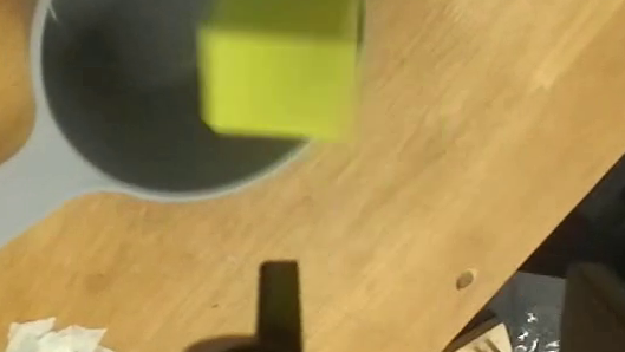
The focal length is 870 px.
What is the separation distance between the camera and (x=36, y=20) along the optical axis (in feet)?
0.625

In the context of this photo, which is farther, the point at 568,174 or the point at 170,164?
the point at 568,174

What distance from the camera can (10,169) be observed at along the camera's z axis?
0.205m

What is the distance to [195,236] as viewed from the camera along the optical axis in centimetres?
31.4

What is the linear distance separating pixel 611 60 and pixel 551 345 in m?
0.557

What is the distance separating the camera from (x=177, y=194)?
226 millimetres

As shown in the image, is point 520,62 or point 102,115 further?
point 520,62

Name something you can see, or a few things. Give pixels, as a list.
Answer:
- yellow block (284, 69)

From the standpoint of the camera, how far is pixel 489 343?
32.39 inches

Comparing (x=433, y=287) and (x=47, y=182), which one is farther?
(x=433, y=287)

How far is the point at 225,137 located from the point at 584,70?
0.177m

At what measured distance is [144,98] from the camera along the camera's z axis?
0.835ft

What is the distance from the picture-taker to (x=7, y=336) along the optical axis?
30.1cm

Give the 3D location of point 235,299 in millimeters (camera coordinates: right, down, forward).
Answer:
(-31, 49, 339)

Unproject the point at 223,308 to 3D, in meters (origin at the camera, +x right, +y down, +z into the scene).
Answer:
(-0.035, 0.053, 0.338)

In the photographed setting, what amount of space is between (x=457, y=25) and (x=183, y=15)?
0.106 meters

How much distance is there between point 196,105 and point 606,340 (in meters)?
0.146

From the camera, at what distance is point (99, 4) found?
249 mm
